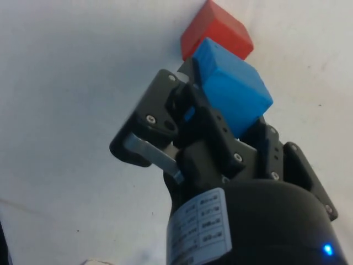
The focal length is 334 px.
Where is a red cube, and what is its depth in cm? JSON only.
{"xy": [217, 32], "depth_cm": 30.1}
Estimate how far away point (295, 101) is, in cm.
41.3
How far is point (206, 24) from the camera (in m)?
0.31
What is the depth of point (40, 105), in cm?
40.4
